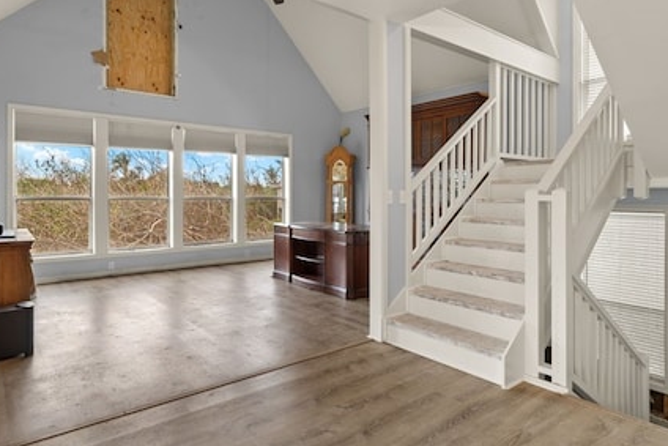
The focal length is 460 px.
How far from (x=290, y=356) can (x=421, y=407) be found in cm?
111

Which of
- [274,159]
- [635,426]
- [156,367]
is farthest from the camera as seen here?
[274,159]

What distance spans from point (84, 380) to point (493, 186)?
3.82m

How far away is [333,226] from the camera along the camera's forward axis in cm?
571

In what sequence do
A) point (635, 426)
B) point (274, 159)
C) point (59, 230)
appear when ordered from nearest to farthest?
1. point (635, 426)
2. point (59, 230)
3. point (274, 159)

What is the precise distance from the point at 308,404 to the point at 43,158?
558cm

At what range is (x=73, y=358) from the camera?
3.38 m

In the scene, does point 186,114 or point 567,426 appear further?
point 186,114

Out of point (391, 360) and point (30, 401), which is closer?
point (30, 401)

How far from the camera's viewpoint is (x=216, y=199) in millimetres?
7739

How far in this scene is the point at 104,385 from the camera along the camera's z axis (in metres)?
2.91

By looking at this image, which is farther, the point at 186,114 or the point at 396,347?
the point at 186,114

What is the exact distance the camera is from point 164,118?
7.03 metres

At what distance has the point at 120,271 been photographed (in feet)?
22.1

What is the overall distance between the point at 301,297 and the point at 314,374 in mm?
2231

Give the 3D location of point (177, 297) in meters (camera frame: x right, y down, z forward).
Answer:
(-1.74, 0.82, 5.30)

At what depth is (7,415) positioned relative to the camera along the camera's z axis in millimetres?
2542

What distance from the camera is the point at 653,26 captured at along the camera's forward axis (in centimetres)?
253

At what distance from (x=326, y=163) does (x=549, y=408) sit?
6847 mm

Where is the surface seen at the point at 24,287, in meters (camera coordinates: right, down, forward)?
(-2.27, 0.47, 3.54)

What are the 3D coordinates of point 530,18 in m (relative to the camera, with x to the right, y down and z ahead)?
(2.28, -2.38, 5.15)

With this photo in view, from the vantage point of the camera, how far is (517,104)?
513cm

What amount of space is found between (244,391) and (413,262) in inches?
72.5
